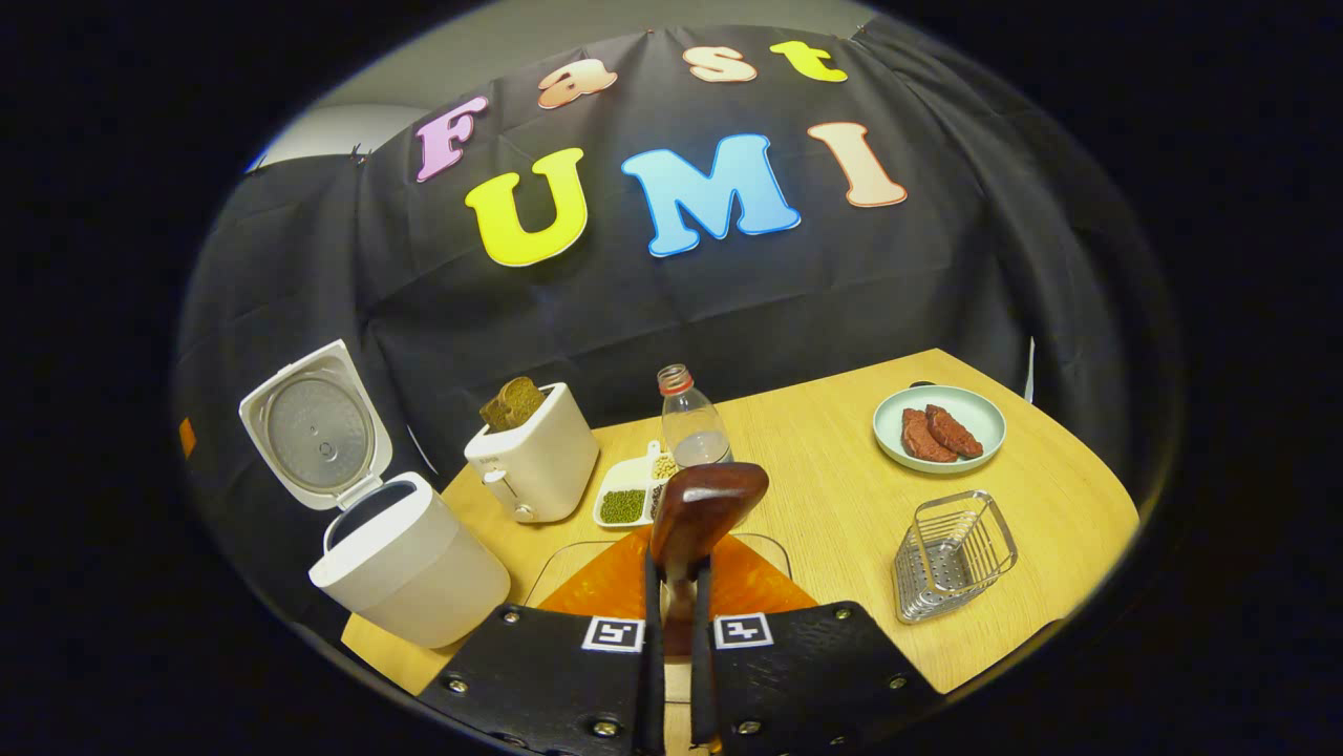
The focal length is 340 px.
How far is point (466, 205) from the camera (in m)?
0.654
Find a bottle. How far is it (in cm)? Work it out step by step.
Position in the image: (693, 423)
Opposite edges: (662, 423), (715, 409)
Apparent size = sqrt((715 - 662)**2 + (423 - 409)**2) = 55 px
Actual size ~ 5.5 cm
Depth = focal length * actual size / apparent size = 340 * 5.5 / 55 = 34.0 cm
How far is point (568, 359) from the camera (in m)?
0.813
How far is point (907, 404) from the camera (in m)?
0.451
